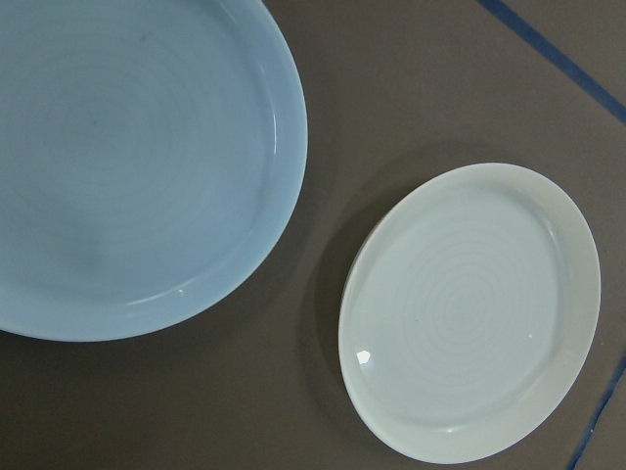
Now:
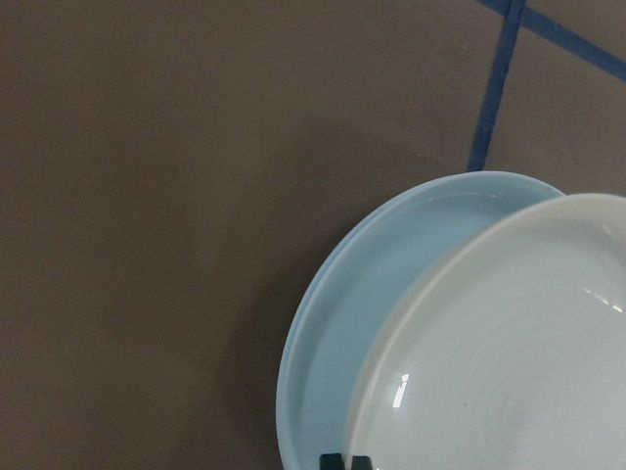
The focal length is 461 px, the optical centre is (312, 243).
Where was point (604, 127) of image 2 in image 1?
out of view
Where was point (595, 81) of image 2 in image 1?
out of view
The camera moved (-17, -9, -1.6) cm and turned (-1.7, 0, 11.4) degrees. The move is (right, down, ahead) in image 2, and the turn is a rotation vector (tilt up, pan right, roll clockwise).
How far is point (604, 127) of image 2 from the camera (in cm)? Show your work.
Match in image 1: out of view, so can't triangulate
Depth ≈ 26.8 cm
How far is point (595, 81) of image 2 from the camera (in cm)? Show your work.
Match in image 1: out of view, so can't triangulate
Depth ≈ 26.5 cm
